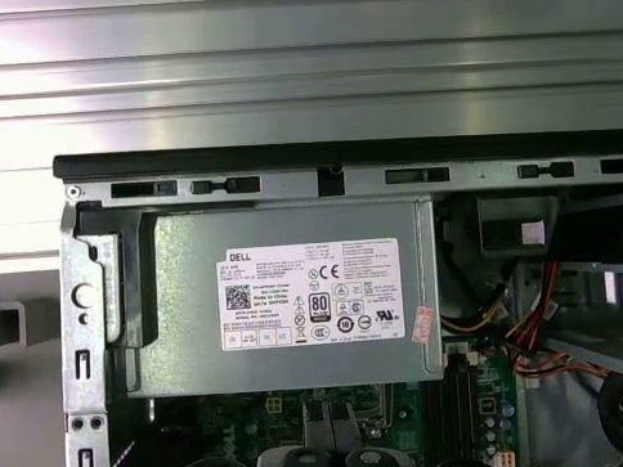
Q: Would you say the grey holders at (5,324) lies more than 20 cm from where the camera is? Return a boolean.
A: True
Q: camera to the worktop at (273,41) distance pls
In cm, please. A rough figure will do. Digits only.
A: 38
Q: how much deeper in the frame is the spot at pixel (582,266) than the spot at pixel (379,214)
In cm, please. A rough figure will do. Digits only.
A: 9
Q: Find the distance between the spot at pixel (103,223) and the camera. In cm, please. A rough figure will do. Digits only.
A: 20
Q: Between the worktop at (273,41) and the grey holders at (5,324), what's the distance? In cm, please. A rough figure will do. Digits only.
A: 28
